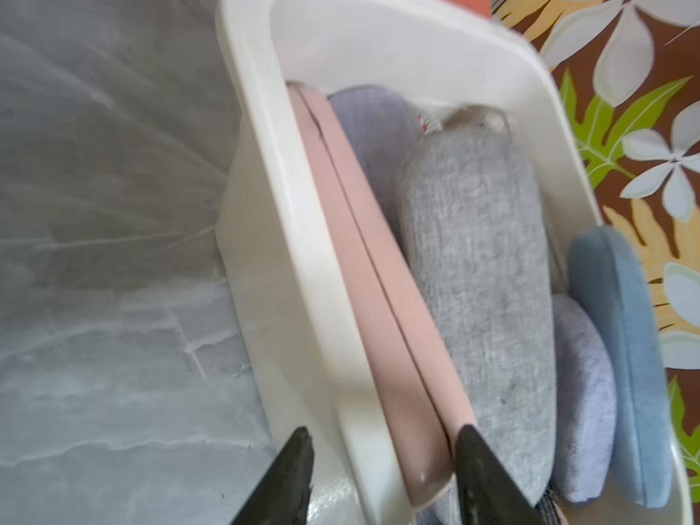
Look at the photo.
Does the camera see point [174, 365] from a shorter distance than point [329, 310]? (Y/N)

N

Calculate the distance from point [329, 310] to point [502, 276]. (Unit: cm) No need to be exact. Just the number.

7

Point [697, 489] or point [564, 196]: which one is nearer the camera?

point [564, 196]

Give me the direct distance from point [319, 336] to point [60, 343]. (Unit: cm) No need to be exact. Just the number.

19

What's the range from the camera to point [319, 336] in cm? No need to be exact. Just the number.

9

